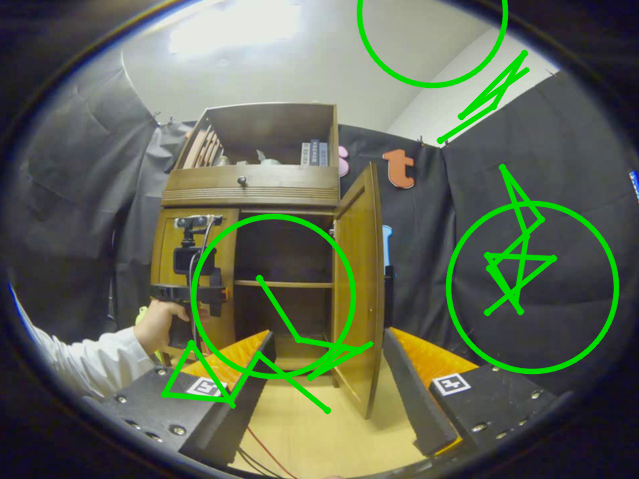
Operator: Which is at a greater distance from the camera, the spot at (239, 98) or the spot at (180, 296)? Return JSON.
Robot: {"answer": "spot at (239, 98)"}
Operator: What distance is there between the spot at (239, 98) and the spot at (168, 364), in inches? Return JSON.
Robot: {"answer_in": 96.0}
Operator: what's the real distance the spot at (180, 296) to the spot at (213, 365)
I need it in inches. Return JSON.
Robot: {"answer_in": 9.8}
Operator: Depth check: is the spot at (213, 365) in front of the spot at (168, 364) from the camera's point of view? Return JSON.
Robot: {"answer": true}
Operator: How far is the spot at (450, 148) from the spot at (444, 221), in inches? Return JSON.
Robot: {"answer_in": 22.8}
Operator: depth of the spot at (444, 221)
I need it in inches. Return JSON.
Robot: {"answer_in": 38.7}
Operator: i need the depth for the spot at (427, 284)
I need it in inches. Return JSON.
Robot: {"answer_in": 36.1}
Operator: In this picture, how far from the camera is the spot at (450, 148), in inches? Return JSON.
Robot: {"answer_in": 41.2}
